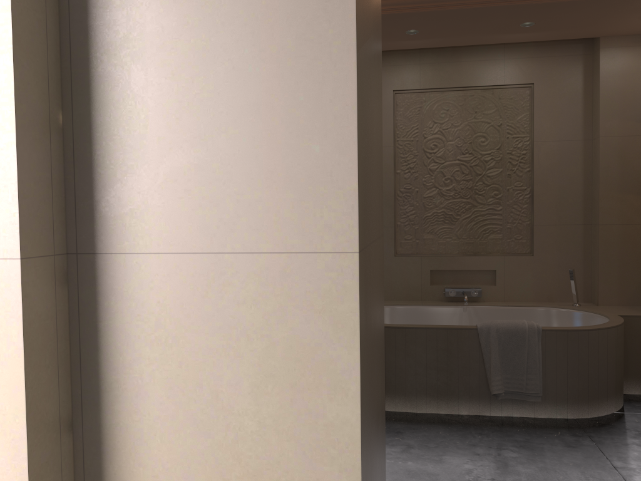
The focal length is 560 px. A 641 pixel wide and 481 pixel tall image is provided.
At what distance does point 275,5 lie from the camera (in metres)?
0.84

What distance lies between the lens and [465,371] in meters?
3.38

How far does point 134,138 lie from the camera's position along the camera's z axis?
0.88m

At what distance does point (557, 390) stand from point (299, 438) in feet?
9.51

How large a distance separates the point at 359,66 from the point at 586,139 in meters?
3.90

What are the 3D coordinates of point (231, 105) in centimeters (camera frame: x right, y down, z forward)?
(-14, -21, 85)

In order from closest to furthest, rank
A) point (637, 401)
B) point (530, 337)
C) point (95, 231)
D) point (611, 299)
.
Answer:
point (95, 231) < point (530, 337) < point (637, 401) < point (611, 299)

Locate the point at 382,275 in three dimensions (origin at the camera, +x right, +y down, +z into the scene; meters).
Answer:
(0.18, 0.10, 1.56)

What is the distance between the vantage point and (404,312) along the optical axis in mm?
4306

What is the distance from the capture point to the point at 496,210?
4354mm

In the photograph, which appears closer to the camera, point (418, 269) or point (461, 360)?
point (461, 360)

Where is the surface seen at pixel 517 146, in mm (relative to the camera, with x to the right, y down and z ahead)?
(1535, -727, 4315)

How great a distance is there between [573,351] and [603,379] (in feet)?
0.90

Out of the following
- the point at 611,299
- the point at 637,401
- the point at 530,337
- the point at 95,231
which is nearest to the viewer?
the point at 95,231

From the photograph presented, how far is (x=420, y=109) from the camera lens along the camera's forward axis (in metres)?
4.41

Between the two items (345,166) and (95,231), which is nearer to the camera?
(345,166)

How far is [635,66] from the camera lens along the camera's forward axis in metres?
3.99

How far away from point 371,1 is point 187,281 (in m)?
0.71

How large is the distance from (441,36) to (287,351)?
3.63 metres

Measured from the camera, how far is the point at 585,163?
13.8 ft

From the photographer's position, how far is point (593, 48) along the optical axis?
4172mm

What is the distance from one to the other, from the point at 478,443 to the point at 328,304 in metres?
2.48

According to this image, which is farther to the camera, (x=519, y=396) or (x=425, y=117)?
(x=425, y=117)
